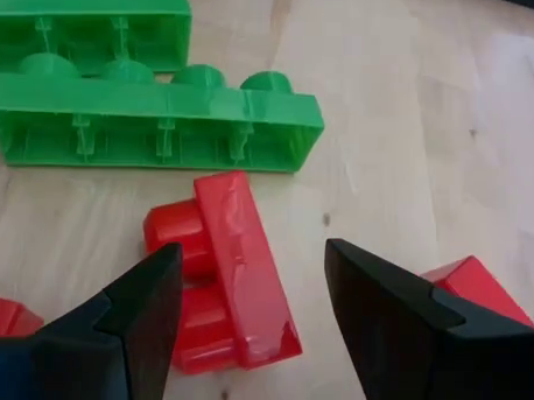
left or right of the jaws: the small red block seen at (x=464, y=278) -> Right.
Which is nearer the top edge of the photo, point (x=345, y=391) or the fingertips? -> The fingertips.
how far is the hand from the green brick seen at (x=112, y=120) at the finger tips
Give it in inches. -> Approximately 2.8 inches.
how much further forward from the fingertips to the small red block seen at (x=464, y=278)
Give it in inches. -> Approximately 0.7 inches.
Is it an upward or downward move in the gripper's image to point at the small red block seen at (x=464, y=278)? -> Down.
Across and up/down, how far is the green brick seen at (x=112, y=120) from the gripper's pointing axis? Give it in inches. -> 1.9 inches to the left; 1.2 inches up.
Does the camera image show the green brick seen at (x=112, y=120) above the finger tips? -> Yes.
